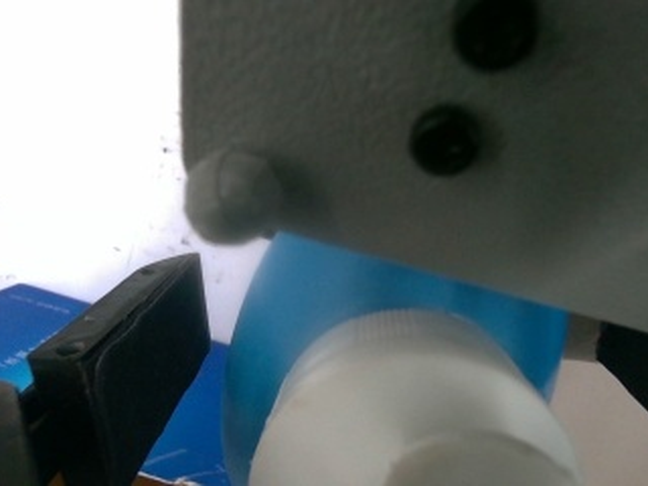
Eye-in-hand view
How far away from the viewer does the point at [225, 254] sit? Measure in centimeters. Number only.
38.2

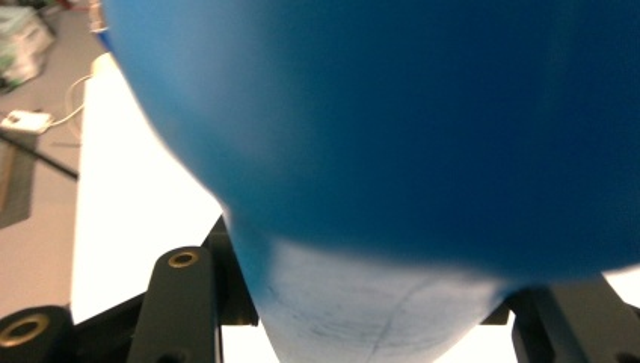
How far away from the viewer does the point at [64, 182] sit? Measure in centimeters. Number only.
130.1

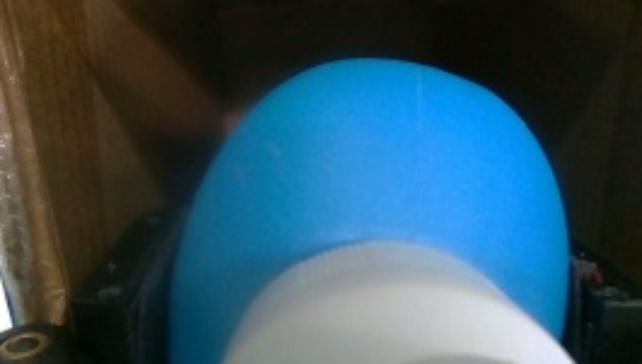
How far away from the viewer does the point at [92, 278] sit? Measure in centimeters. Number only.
7.0

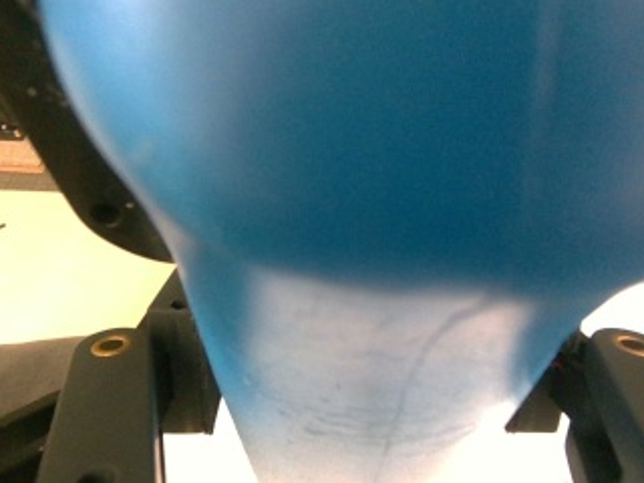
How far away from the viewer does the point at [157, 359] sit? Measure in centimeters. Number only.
7.7

